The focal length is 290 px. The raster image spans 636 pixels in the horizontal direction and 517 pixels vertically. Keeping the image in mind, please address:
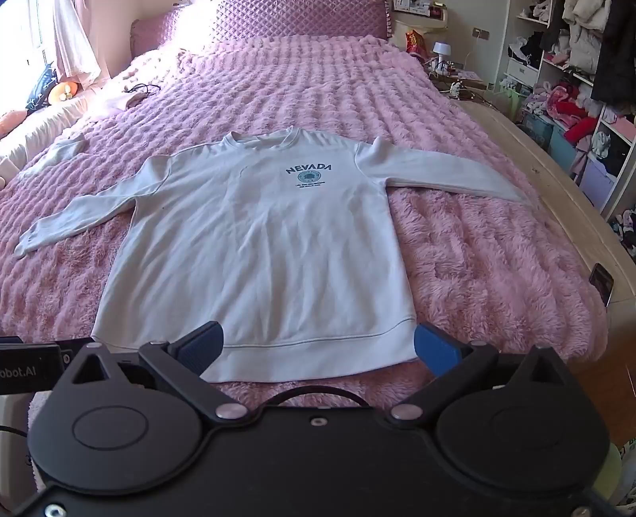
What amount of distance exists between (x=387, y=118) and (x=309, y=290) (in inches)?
25.75

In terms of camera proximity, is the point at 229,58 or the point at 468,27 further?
the point at 468,27

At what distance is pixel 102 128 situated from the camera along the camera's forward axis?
0.897 meters

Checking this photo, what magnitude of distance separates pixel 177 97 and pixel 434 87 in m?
1.188

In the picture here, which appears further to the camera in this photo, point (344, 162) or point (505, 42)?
point (505, 42)

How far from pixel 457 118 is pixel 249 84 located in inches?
33.59

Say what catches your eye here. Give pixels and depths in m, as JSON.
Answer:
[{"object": "quilted headboard", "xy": [298, 15], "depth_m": 1.559}]

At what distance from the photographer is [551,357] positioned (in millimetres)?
66

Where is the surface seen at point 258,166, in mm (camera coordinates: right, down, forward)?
(-123, -183, 576)

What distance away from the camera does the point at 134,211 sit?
47.5 centimetres

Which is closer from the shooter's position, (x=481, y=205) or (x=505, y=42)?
(x=481, y=205)

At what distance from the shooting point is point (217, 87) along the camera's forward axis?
1080 mm

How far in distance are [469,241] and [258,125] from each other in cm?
61.6

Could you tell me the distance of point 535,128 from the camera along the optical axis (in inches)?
66.93

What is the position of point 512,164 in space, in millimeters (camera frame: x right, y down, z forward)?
(557, -265, 688)

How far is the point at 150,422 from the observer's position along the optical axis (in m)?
0.047

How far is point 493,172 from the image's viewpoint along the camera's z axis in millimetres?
576

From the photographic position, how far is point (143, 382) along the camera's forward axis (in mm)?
77
